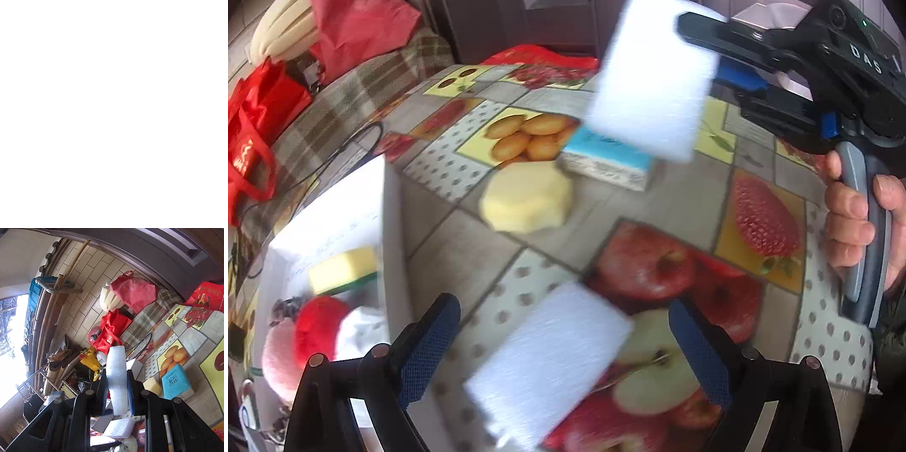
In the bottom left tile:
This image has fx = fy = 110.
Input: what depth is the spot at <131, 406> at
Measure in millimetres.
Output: 70 millimetres.
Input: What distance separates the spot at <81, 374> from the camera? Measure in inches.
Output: 51.8 inches.
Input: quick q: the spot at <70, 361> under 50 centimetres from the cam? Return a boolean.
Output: False
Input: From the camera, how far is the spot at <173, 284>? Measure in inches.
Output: 21.1 inches.
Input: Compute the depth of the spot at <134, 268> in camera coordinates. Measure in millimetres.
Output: 750 millimetres.
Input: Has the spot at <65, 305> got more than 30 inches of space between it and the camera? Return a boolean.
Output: True
